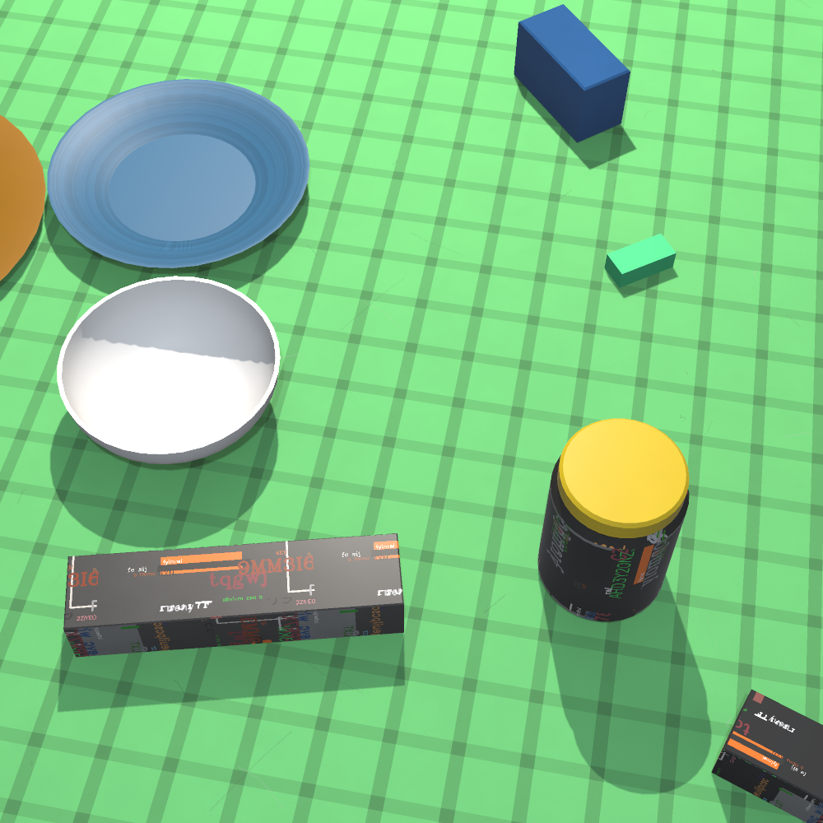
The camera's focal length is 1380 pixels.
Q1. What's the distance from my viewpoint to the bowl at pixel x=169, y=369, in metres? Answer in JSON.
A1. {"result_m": 0.942}

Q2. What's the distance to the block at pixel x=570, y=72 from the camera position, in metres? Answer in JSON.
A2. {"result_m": 1.038}

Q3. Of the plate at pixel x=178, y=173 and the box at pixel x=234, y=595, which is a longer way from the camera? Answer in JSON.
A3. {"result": "plate"}

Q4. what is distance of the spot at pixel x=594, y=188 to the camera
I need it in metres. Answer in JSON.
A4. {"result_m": 1.046}

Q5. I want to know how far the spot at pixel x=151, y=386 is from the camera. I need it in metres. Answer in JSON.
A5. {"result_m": 0.934}

